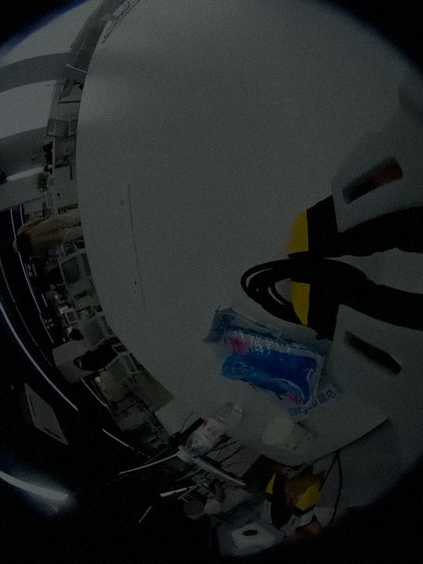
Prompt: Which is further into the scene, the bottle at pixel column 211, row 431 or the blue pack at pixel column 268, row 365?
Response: the bottle

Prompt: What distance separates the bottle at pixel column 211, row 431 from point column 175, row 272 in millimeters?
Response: about 326 millimeters

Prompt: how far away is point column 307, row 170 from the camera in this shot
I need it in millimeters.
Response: about 125 millimeters

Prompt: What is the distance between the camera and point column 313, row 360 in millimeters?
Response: about 157 millimeters

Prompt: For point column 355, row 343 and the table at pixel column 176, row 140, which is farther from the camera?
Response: the table at pixel column 176, row 140

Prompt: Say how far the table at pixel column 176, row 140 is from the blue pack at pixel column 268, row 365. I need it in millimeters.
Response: about 316 millimeters

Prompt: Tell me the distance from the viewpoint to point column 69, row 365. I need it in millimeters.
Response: about 3689 millimeters

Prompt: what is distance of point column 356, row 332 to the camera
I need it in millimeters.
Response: about 43 millimeters

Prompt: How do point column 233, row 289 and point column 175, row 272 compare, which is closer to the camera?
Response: point column 233, row 289

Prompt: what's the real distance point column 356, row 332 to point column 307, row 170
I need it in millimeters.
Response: about 141 millimeters

